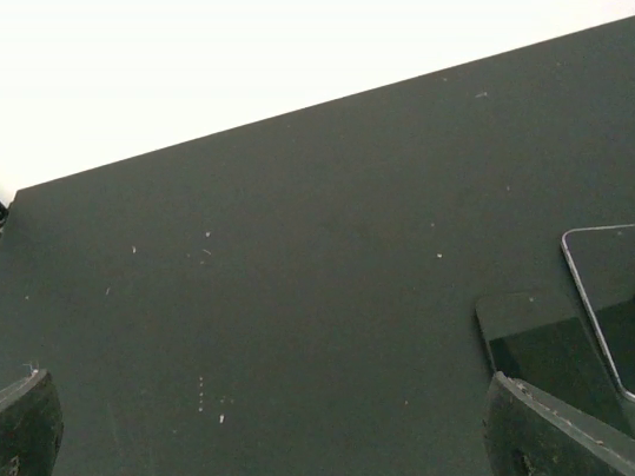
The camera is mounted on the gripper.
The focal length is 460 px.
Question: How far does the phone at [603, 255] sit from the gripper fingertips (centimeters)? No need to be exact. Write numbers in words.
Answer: thirty-nine centimetres

